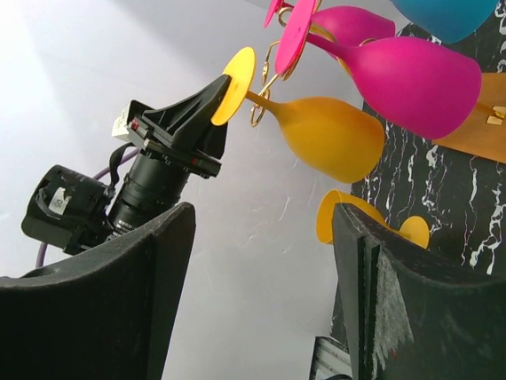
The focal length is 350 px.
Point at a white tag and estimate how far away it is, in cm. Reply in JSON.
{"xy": [59, 201], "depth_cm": 32.6}
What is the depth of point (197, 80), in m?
0.777
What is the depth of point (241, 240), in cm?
75.3
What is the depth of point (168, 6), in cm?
78.1
